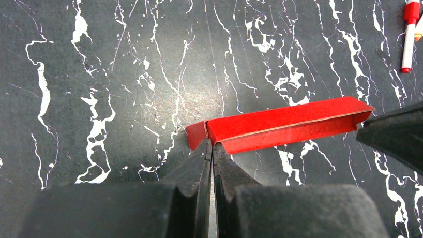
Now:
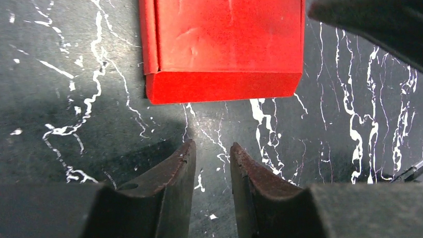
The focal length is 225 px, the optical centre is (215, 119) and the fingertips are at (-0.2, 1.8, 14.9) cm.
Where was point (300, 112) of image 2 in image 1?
[328, 169]
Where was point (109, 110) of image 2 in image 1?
[177, 158]
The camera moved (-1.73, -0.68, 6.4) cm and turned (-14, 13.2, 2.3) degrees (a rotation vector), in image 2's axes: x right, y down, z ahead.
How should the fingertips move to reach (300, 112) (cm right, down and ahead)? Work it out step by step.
In image 1: (328, 169)
Lens distortion: small
With the camera's turn undone = (328, 169) rotated by (14, -13.2, -2.3) degrees = (268, 108)
Shift in x = 268 - 300 = -32 px
Pixels from centre = 268 - 215 = 53 px
Depth = (focal length * move right - pixels from centre * move ahead) / shift = (225 * (-1.73) - 53 * 6.4) / (-32) = (-389.25 - 339.2) / (-32) = -728.45 / (-32) = 22.8 cm
Right of the camera = (x - centre x) * depth / focal length = (300 - 215) * 22.8 / 225 = 8.6 cm
Down from the camera = (y - centre y) * depth / focal length = (112 - 119) * 22.8 / 225 = -0.7 cm
From the fingertips = (right, down, depth) - fingertips = (8.6, -0.7, 22.8) - (-0.2, 1.8, 14.9) = (8.8, -2.5, 7.9) cm
If I closed now, would that point be between the fingertips? no
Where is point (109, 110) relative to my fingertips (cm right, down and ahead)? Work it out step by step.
In image 1: (177, 158)
Lens distortion: small, but the shift is too small to rely on once the turn is undone
Depth: about 14.5 cm
Right of the camera = (x - centre x) * depth / focal length = (109 - 215) * 14.5 / 225 = -6.8 cm
Down from the camera = (y - centre y) * depth / focal length = (110 - 119) * 14.5 / 225 = -0.6 cm
From the fingertips = (right, down, depth) - fingertips = (-6.8, -0.6, 14.5) - (-0.2, 1.8, 14.9) = (-6.6, -2.4, -0.4) cm
If I closed now, would that point be between the fingertips? no
